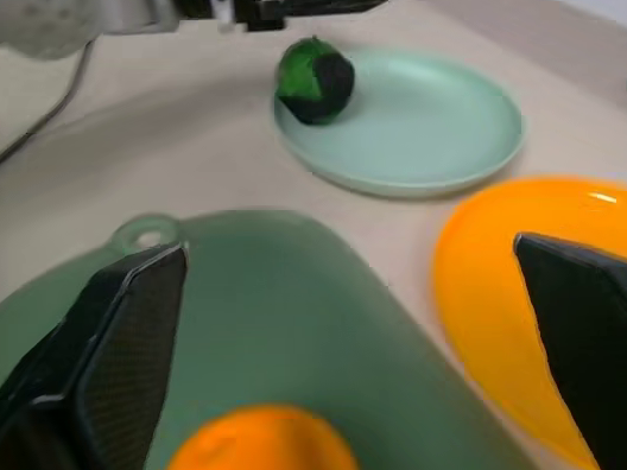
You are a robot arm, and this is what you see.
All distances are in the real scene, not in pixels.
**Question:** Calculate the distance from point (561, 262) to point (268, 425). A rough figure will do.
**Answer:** The Euclidean distance from point (561, 262) to point (268, 425) measures 0.11 meters.

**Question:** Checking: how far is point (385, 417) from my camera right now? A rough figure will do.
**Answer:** The estimated depth of point (385, 417) from the camera is 0.21 meters.

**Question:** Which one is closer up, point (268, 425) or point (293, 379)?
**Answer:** Of point (268, 425) and point (293, 379), the camera is closer to point (268, 425).

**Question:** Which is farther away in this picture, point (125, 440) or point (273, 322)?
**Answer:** Checking point (125, 440) against point (273, 322), the farther from the camera turns out to be point (273, 322).

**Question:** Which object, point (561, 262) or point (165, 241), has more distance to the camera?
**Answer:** Comparing point (165, 241) and point (561, 262), the more distant object is point (165, 241).

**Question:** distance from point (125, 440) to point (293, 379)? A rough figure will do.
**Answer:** The direct distance between point (125, 440) and point (293, 379) works out to 0.16 meters.

